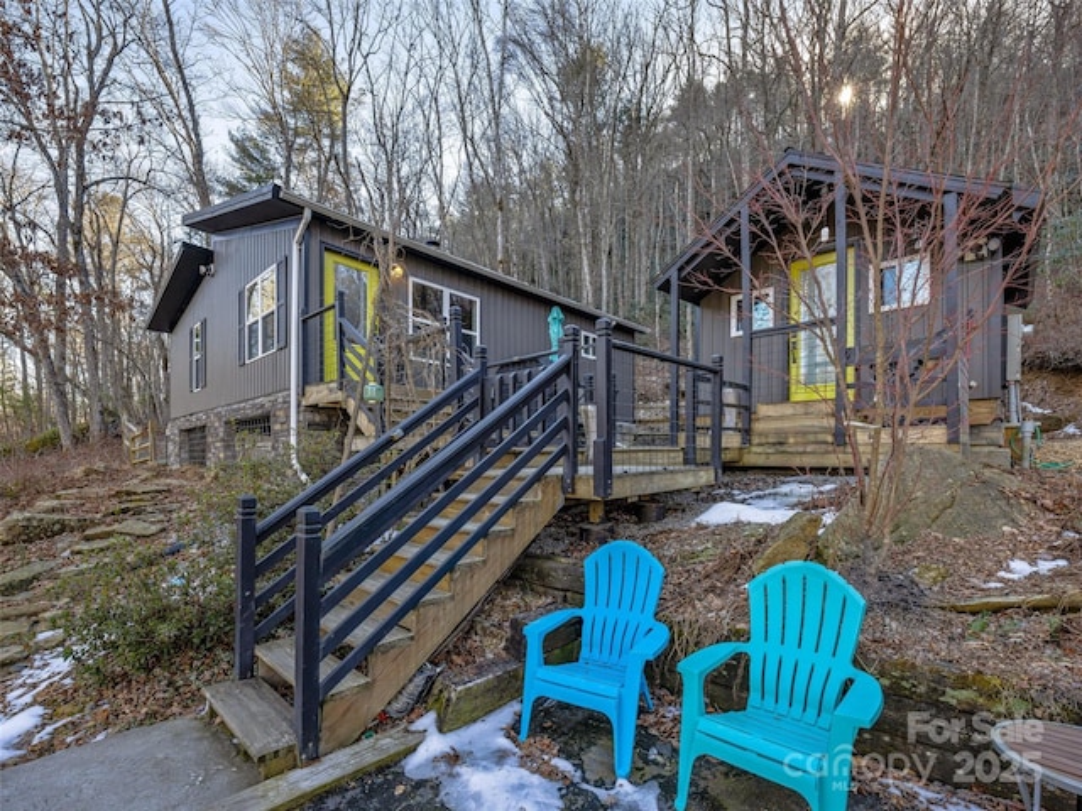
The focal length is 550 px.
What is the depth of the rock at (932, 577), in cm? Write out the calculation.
Opposite edges: (912, 574), (947, 574)
Actual size ≈ 20.7 cm
Size in pixels = 947 − 912 = 35 px
Depth = focal length × actual size ÷ size in pixels = 550 × 20.7 ÷ 35 = 325.3 cm
